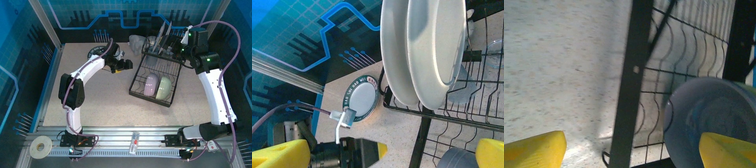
The distance from the fingertips to the upright plates at [432, 41] is 11.5 centimeters.
